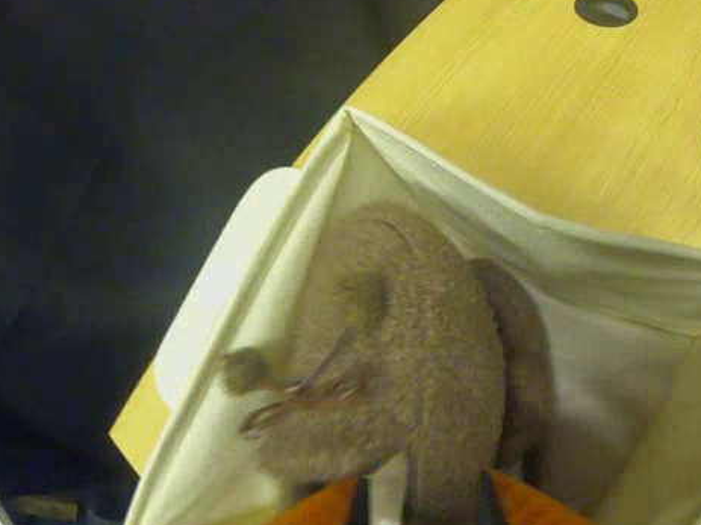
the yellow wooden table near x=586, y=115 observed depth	333 mm
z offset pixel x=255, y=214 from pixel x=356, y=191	193 mm
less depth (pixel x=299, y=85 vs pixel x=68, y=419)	pixel x=299, y=85
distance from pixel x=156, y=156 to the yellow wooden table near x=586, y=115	594 mm
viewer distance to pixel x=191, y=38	591 mm
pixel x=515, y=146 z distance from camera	353 mm
